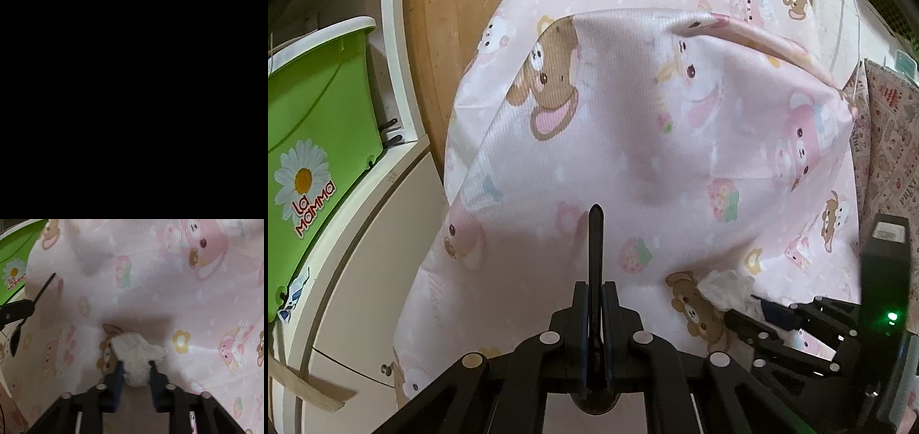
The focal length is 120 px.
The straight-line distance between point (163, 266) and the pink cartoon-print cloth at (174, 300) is 3 centimetres.
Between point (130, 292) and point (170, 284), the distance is 4 centimetres.
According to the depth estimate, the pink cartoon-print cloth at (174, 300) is 11 centimetres from the camera.
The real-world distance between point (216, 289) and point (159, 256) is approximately 6 centimetres.
